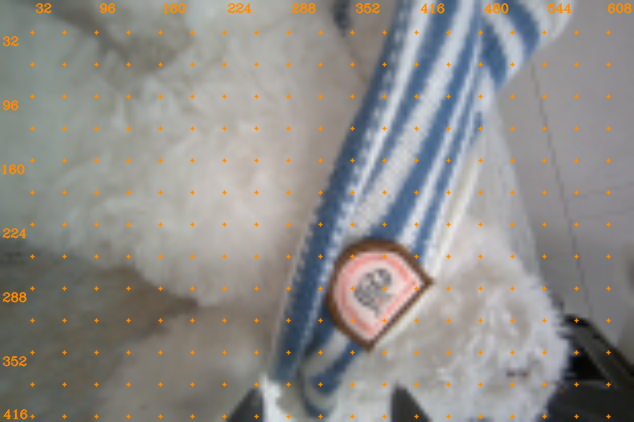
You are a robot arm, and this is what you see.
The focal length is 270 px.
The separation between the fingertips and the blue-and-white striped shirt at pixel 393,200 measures 69mm.
